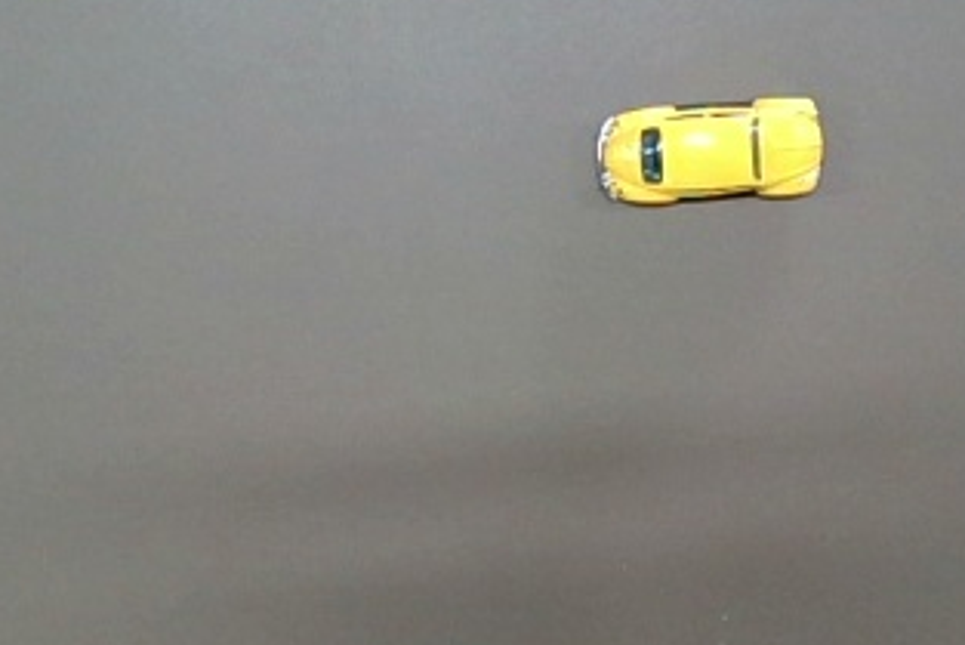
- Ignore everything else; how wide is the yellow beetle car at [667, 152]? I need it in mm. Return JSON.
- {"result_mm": 44}
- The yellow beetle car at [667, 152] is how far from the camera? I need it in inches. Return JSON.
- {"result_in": 22}
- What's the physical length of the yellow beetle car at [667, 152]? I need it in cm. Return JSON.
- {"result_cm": 11}
